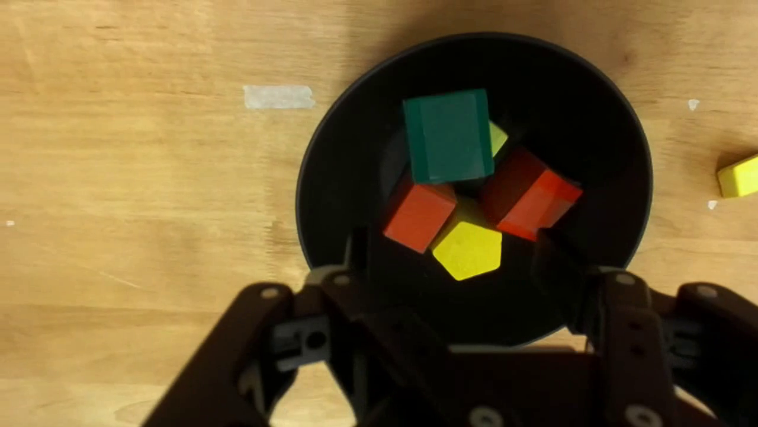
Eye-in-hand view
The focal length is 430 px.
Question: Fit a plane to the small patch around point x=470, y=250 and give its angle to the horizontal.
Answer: 1°.

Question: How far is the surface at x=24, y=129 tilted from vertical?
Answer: 90°.

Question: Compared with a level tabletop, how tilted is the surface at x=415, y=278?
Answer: 51°.

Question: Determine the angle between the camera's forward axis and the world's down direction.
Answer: 25°.

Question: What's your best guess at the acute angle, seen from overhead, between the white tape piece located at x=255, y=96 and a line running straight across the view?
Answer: 0°.

